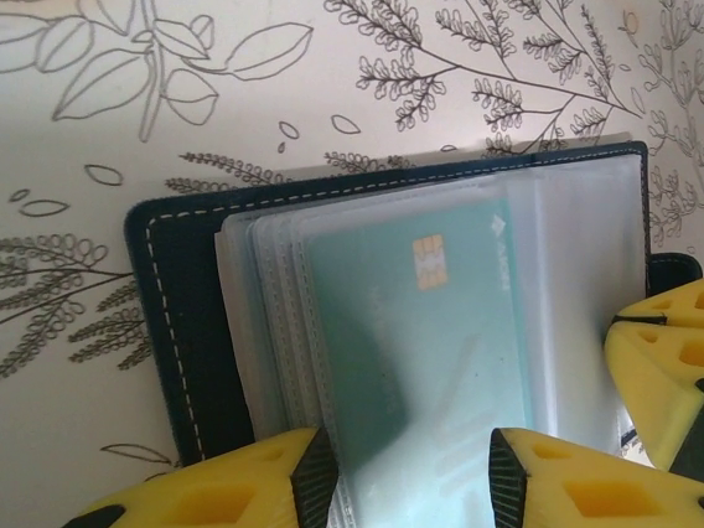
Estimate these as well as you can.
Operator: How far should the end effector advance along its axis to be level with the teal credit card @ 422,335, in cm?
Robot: 2.2 cm
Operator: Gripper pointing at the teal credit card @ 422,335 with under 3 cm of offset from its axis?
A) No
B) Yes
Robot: B
